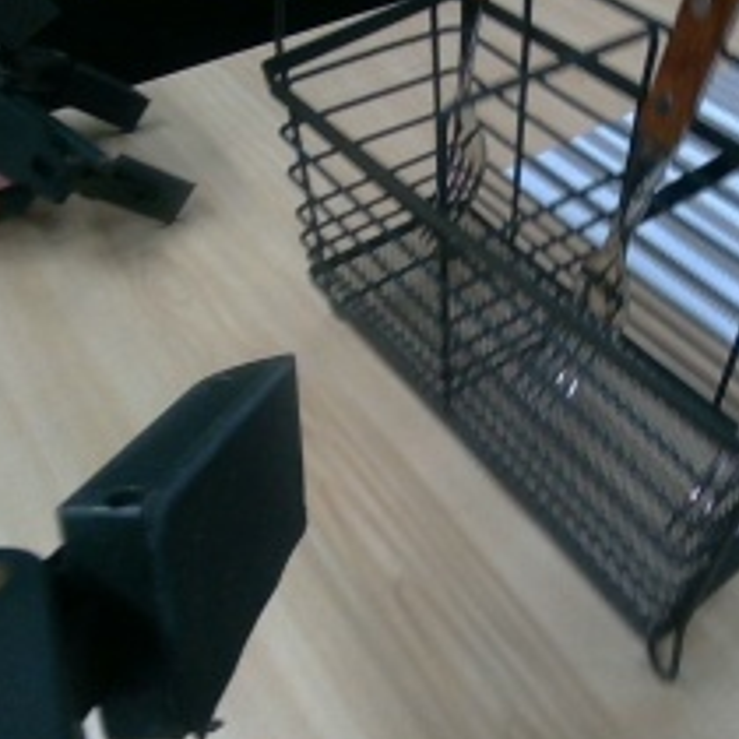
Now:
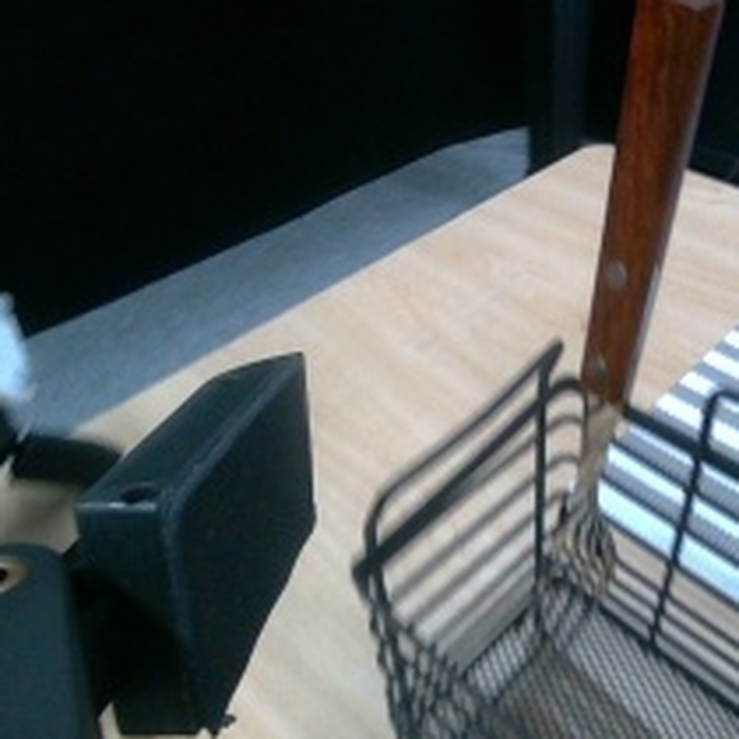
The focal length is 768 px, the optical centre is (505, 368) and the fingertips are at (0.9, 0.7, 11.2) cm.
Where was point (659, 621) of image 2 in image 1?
[514, 240]
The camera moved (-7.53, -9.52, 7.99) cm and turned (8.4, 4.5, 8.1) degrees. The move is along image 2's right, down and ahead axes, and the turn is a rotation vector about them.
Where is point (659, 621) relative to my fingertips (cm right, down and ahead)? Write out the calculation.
Match in image 1: (514, 240)
Lens distortion: small
With the camera's turn undone = (514, 240) rotated by (-8.4, -4.5, -8.1) degrees = (444, 357)
Disparity in y = 357 − 621 = -264 px
Pixels from centre = 357 − 368 = -11 px
Depth = (focal length × move down − pixels from centre × move ahead) / disparity = (768 × (-9.52) − (-11) × 7.99) / (-264) = (-7311.36 − (-87.89)) / (-264) = -7223.47 / (-264) = 27.4 cm
Right of the camera = (x − centre x) × depth / focal length = (659 − 505) × 27.4 / 768 = 5.5 cm
Down from the camera = (y − centre y) × depth / focal length = (621 − 368) × 27.4 / 768 = 9.0 cm
Offset = (right, down, depth) − fingertips = (5.5, 9.0, 27.4) − (0.9, 0.7, 11.2) = (4.6, 8.3, 16.2) cm
Would the fingertips close on that exact spot? no
